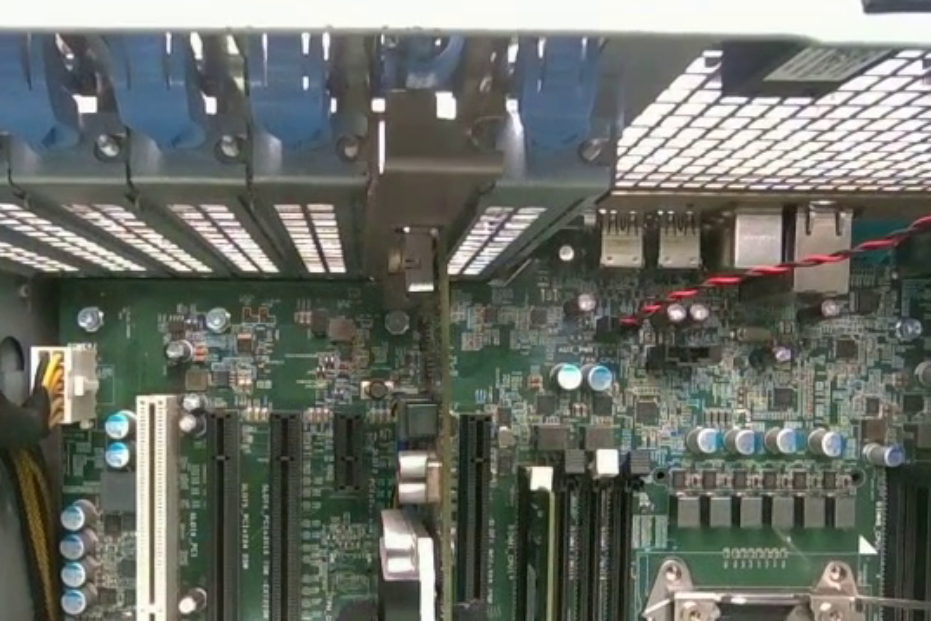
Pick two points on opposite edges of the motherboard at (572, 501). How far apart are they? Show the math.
True span ≈ 27.1 cm
Edges: (63, 484), (884, 513)
Span in the image = sqrt((884 - 63)^2 + (513 - 484)^2) = 822 px
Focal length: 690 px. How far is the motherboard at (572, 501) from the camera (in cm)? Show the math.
Depth = focal length * true span / span in the image = 690 * 27.1 / 822 = 22.7 cm
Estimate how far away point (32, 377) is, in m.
0.197
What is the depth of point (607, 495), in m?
0.219
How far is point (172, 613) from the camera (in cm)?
21.5
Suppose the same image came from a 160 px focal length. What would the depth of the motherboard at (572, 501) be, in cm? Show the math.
Depth = focal length * true span / span in the image = 160 * 27.1 / 822 = 5.3 cm
